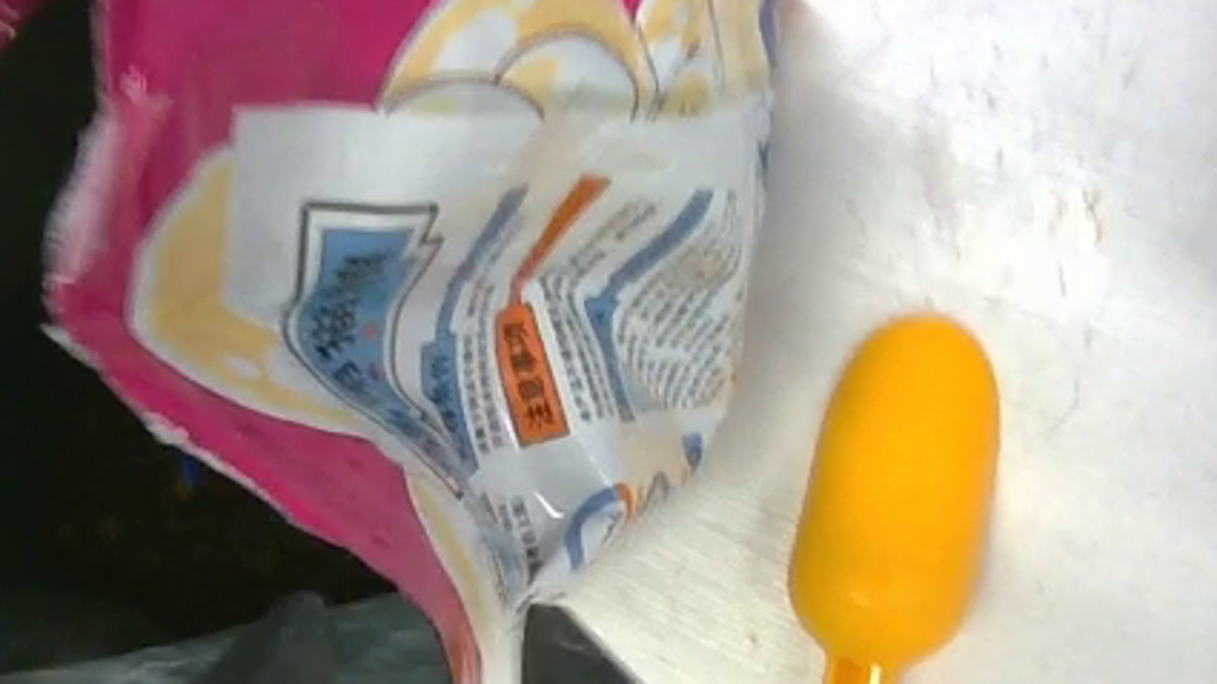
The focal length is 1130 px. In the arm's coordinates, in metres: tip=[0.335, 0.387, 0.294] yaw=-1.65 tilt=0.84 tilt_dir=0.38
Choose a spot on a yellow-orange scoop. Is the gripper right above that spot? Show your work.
Yellow-orange scoop: pixel (900, 479)
Where the gripper would land: (783, 431)
Gap right in the image: about 0.042 m
Gap up in the image: about -0.012 m
Image right, in the arm's axes = (cos(yaw), sin(yaw)) = (cos(-1.65), sin(-1.65)) = (-0.079, -0.997)
Image up, in the arm's axes = (-sin(yaw), cos(yaw)) = (0.997, -0.079)
Move = gap right * image right + gap up * image up = 0.042 * (-0.079, -0.997) + (-0.012) * (0.997, -0.079) = (-0.015, -0.041) m
New position = tip + move = (0.335, 0.387) + (-0.015, -0.041) = (0.320, 0.346) m
Length of the move = sqrt((-0.015)^2 + (-0.041)^2) = 0.044 m
Lined up (within 0.02 m)? 0.044 >= 0.02, so no
